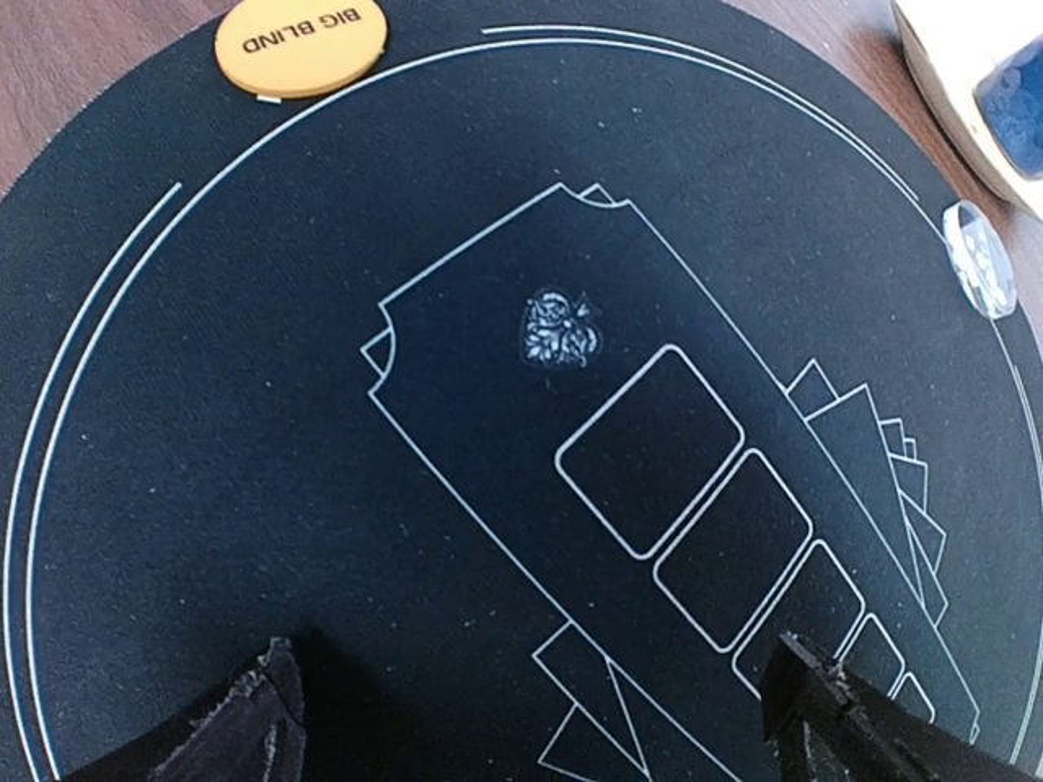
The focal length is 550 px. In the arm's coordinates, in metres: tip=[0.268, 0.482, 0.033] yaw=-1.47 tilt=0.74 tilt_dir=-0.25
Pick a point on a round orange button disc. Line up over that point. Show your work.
Round orange button disc: pixel (281, 48)
Spot straight below the gripper: (515, 665)
Gap right in the picture ≈ -0.067 m
Gap up in the picture ≈ 0.150 m
Picture right, in the arm's axes = (cos(yaw), sin(yaw)) = (cos(-1.47), sin(-1.47)) = (0.101, -0.995)
Picture up, in the arm's axes = (-sin(yaw), cos(yaw)) = (0.995, 0.101)
Move = gap right · picture right + gap up · picture up = -0.067 · (0.101, -0.995) + 0.150 · (0.995, 0.101) = (0.142, 0.082) m
Goal = tip + move = (0.268, 0.482) + (0.142, 0.082) = (0.410, 0.564) m
Length of the move = √(0.142² + 0.082²) = 0.164 m
Lined up before the move (within 0.02 m)? 0.164 ≥ 0.02, so no
